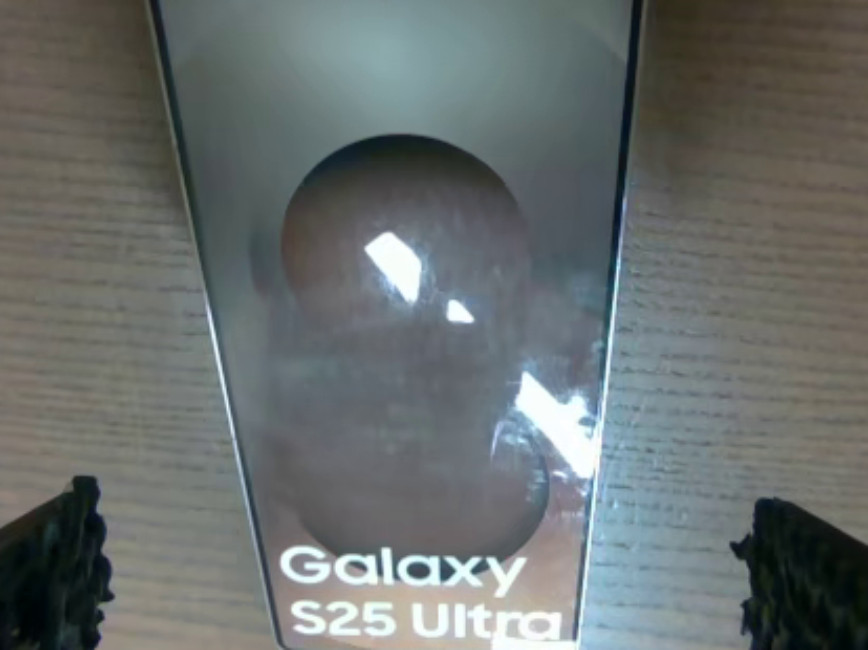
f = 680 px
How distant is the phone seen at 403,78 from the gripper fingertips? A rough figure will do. 3 in.
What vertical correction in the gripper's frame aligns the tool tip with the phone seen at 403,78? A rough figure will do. Up by 2 in.
